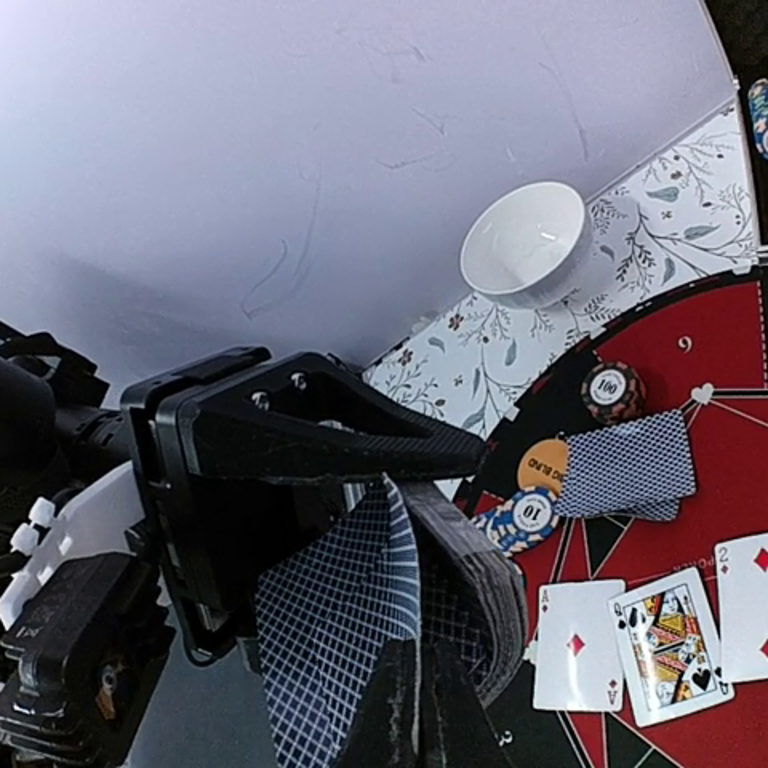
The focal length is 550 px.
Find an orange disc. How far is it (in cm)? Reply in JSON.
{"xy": [543, 464], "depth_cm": 38.6}
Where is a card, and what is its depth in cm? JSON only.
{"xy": [663, 624], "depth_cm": 28.0}
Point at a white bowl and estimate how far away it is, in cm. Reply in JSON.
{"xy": [525, 252], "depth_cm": 46.3}
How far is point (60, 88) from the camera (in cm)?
36.1
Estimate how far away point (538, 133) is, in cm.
48.9
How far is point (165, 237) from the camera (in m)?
0.491
